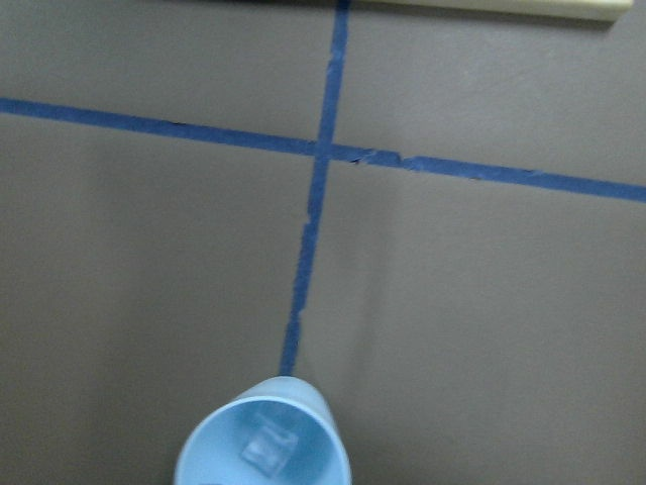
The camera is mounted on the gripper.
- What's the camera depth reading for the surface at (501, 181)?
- 291 mm
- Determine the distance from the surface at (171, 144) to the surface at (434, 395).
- 228 mm
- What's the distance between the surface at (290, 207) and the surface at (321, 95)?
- 74 mm
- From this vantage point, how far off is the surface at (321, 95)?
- 297 mm
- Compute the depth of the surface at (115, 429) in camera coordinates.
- 292 mm
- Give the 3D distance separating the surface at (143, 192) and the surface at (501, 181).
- 226 mm
